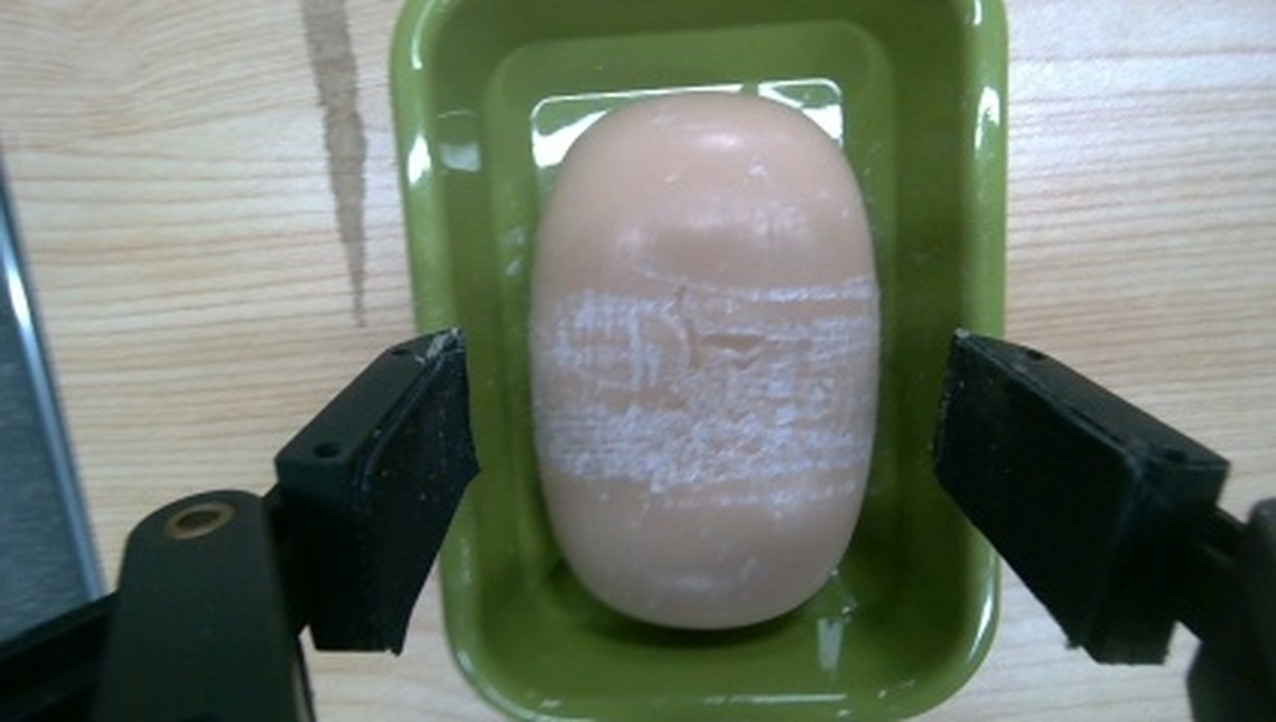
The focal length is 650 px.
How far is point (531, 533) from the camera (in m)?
0.124
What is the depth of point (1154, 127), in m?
0.131
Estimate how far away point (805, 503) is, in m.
0.084
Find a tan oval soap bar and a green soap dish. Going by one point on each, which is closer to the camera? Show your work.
Tan oval soap bar: at (705, 281), depth ≈ 7.9 cm
Green soap dish: at (513, 67), depth ≈ 11.7 cm
Compare the depths: 7.9 < 11.7
Closer: tan oval soap bar
